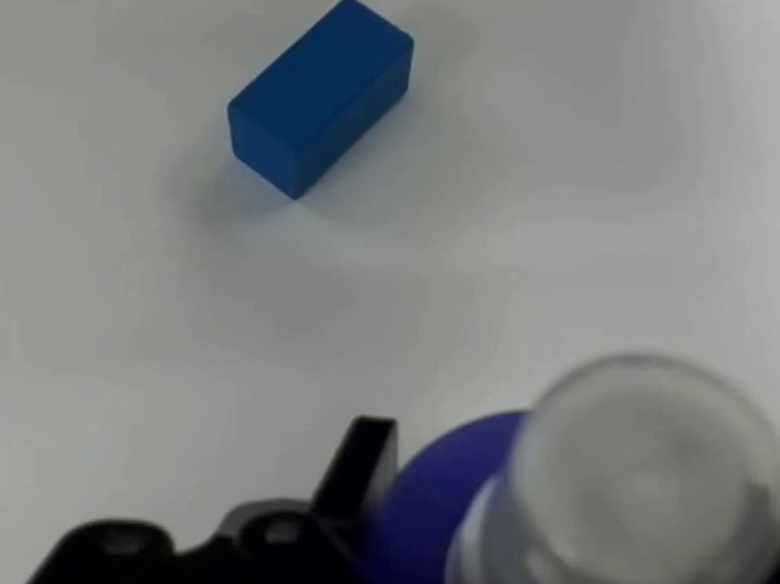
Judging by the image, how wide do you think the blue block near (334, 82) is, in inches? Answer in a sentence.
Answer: The real width of the blue block near (334, 82) is roughly 1.4 in.
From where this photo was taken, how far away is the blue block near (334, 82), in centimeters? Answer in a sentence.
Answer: The z-distance from the camera to the blue block near (334, 82) is 32.7 cm.
